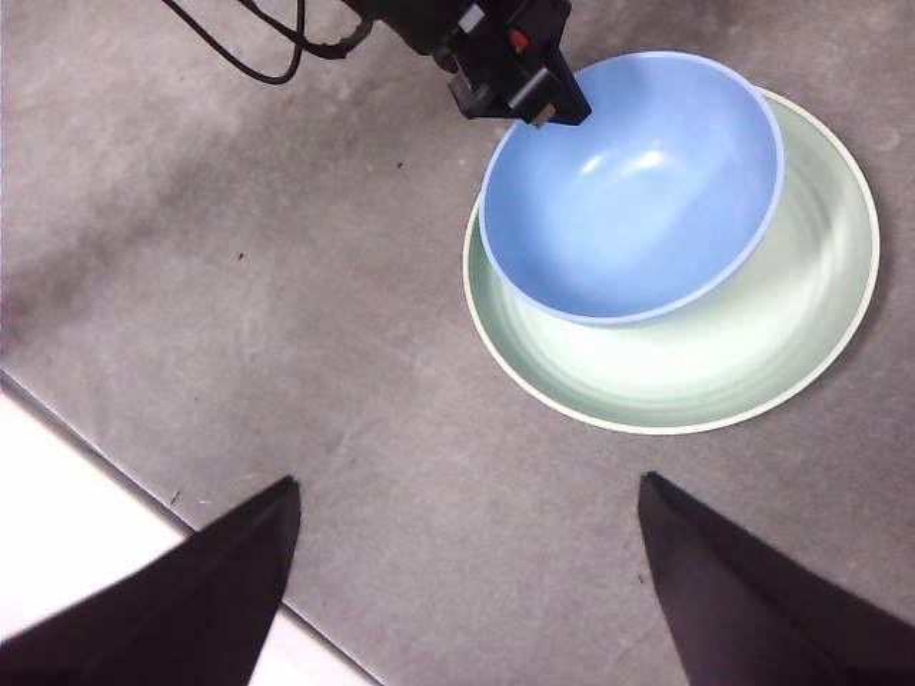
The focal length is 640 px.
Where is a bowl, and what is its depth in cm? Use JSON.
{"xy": [629, 186], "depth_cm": 34.9}
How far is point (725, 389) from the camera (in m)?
0.31
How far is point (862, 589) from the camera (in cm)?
27.6
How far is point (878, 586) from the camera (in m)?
0.28
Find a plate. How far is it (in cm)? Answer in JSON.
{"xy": [715, 379], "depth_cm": 31.6}
